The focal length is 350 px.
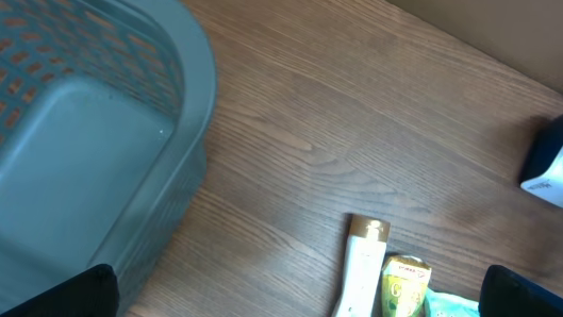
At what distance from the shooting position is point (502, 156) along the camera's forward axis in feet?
1.604

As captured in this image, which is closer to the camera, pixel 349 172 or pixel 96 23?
pixel 96 23

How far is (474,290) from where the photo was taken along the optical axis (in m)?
0.088

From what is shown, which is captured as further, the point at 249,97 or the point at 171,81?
the point at 249,97

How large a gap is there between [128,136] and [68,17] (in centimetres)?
18.5

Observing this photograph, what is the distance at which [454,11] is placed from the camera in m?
0.486

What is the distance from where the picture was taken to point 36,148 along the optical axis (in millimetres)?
435

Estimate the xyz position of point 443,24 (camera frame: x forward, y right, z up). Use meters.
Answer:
(0.516, 0.246, 0.203)

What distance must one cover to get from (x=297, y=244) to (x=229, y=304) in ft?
0.384

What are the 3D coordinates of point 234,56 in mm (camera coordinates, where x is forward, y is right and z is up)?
(502, -67, 146)

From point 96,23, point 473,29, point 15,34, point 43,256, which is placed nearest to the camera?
point 96,23

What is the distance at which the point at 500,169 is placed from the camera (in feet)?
1.592

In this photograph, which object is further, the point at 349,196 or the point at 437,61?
the point at 437,61

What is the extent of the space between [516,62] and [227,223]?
484mm

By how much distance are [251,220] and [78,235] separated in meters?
0.211

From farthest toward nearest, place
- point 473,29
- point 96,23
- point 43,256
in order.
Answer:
point 473,29 > point 43,256 > point 96,23

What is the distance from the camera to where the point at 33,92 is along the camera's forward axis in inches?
16.70

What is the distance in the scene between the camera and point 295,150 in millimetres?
482

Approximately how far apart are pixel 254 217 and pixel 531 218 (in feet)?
1.285

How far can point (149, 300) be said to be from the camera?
0.443 meters

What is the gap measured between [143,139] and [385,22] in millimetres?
387

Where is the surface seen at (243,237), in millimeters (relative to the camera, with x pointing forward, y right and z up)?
(460, -51, -105)

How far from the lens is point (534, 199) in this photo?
1.573 ft
